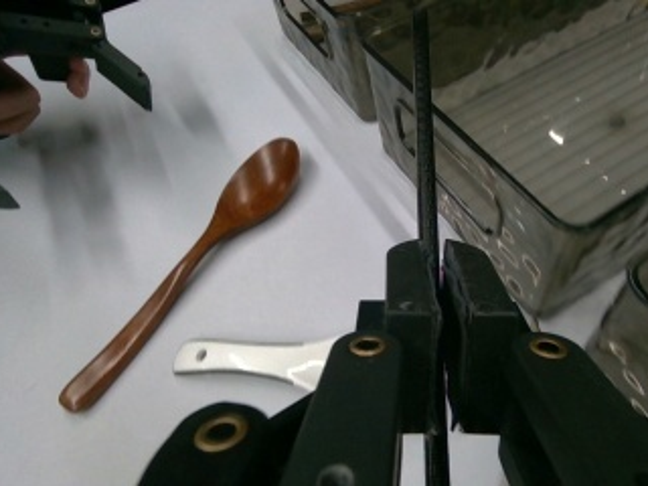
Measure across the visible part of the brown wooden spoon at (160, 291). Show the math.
True span ≈ 17.9 cm
Edge pixels: (59, 399), (297, 147)
Span in pixels = √((297 - 59)² + (399 - 147)²) = 347 px
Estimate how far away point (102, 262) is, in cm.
26.4
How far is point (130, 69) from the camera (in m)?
0.265
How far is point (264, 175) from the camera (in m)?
0.263
